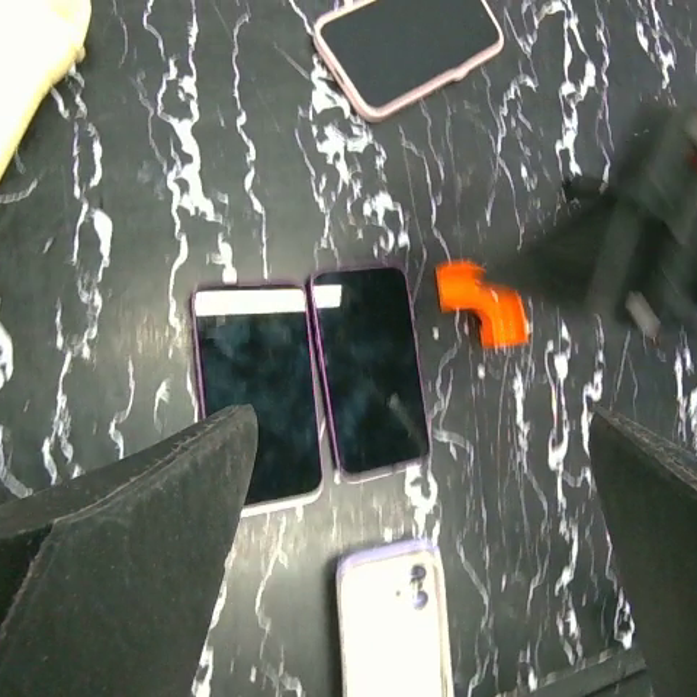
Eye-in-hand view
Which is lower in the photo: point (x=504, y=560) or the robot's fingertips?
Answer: In the photo, point (x=504, y=560) appears lower than the robot's fingertips.
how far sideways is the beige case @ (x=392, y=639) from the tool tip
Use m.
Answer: About 0.023 metres to the left, I think.
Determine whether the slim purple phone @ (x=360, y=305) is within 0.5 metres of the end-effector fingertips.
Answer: yep
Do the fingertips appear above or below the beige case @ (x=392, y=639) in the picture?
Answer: In the picture, the fingertips are above the beige case @ (x=392, y=639).
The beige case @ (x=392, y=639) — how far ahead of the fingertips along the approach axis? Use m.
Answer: About 0.015 metres, forward only.
